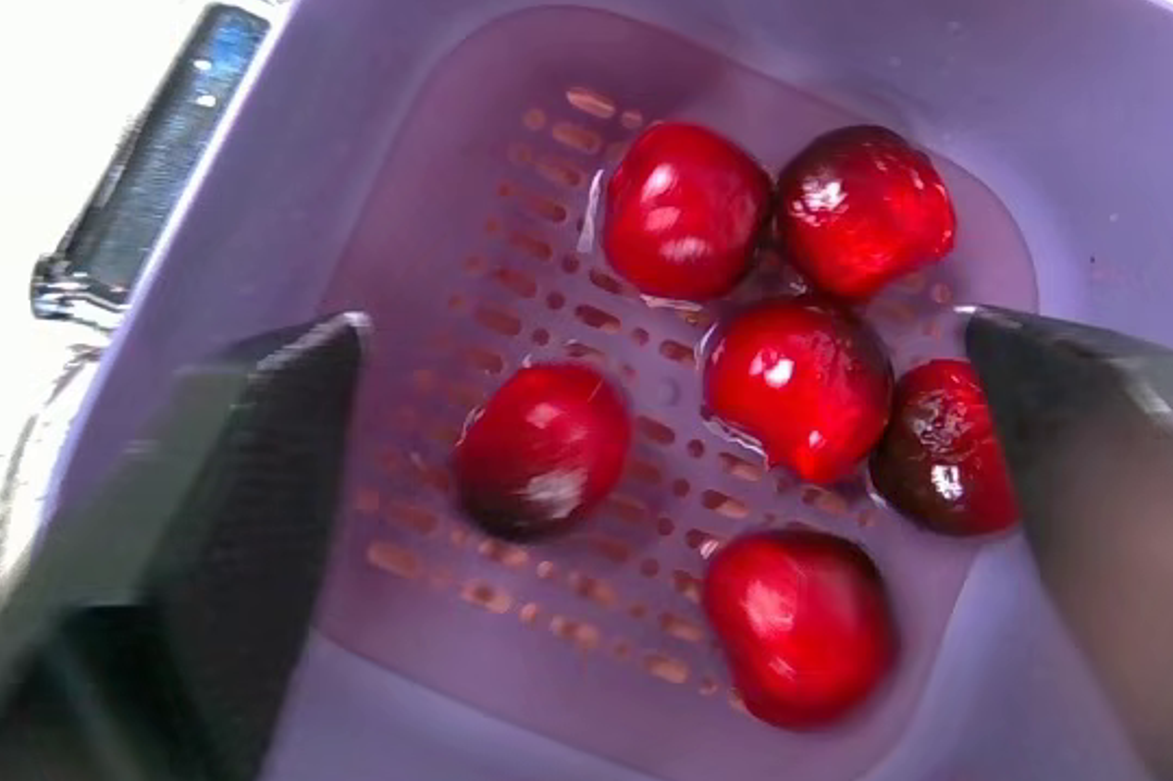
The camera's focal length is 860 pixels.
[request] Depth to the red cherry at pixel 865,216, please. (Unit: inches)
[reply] Its depth is about 5.7 inches.
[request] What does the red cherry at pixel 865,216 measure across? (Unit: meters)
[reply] Around 0.029 meters across.
